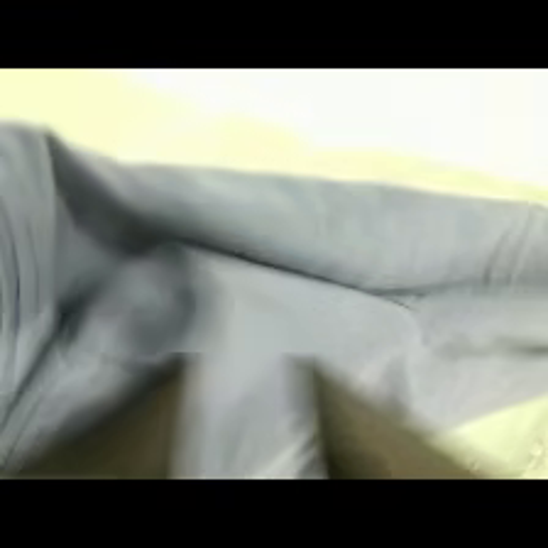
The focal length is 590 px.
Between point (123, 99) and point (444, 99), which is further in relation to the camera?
point (444, 99)

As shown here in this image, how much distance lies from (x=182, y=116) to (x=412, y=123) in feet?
0.412

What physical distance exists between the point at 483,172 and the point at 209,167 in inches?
7.33

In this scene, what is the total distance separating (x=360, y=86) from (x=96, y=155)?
0.392ft

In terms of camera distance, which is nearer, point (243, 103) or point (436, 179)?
point (243, 103)

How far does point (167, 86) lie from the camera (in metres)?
0.195

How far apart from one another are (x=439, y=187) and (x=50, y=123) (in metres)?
0.208

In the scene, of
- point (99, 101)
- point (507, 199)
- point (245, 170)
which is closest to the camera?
point (99, 101)

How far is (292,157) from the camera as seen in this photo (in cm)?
24.1

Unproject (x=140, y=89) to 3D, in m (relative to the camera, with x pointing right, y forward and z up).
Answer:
(-0.037, 0.189, 0.063)

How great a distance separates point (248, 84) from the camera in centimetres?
21.4

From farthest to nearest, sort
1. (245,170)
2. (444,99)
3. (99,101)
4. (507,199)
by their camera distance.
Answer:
(507,199)
(444,99)
(245,170)
(99,101)

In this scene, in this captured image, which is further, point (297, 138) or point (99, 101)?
point (297, 138)

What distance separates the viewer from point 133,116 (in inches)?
7.54

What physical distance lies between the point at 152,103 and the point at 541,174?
0.281m

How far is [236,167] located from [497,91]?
0.168m

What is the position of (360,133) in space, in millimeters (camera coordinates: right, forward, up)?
(46, 259, 66)

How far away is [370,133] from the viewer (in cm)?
26.3

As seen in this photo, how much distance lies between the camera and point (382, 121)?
264 millimetres

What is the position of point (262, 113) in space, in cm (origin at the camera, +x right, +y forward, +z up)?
(0.3, 22.3, 6.4)

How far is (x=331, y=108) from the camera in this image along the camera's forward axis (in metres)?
0.243

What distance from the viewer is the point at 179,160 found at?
0.210 metres

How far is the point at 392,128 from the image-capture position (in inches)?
10.63
